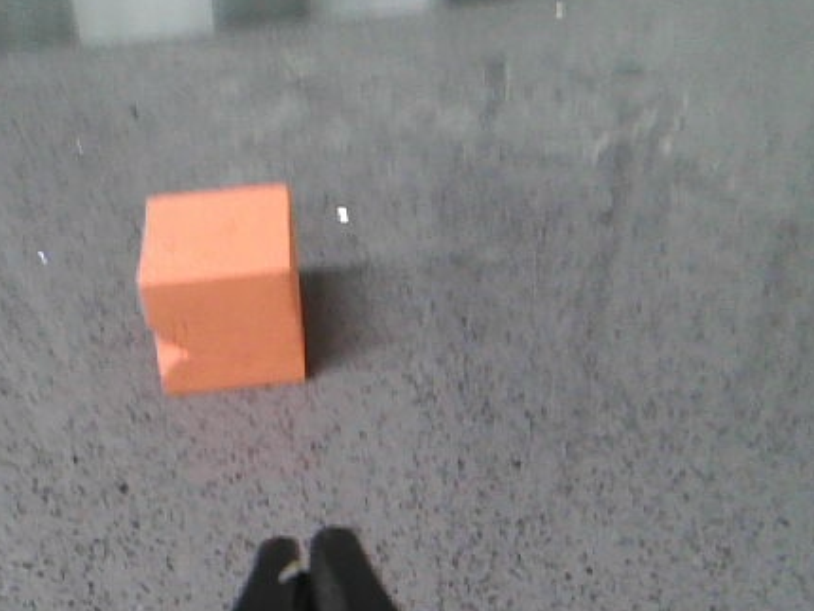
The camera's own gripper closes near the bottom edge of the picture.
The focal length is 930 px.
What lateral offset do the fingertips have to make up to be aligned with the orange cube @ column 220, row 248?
The side offset from the fingertips to the orange cube @ column 220, row 248 works out to 3.7 cm left.
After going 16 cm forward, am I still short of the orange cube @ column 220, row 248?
Yes
